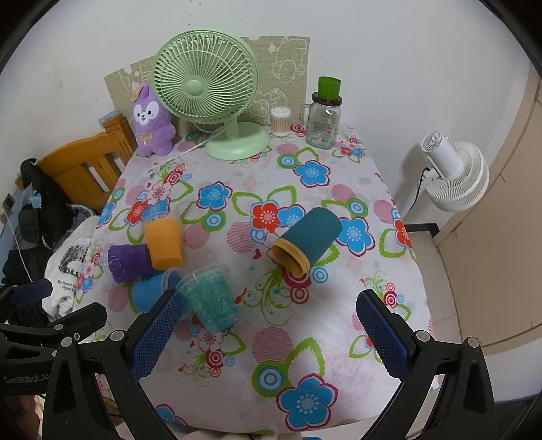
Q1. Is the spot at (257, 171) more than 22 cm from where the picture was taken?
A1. Yes.

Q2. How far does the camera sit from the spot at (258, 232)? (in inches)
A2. About 14.6 in from the camera.

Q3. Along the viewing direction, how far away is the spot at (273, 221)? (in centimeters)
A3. I'd say 38.3 cm.

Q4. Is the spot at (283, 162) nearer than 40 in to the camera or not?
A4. Yes.

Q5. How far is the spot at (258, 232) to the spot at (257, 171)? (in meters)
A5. The distance is about 0.162 m.

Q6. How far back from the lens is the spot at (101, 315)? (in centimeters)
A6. Looks like 10.2 cm.

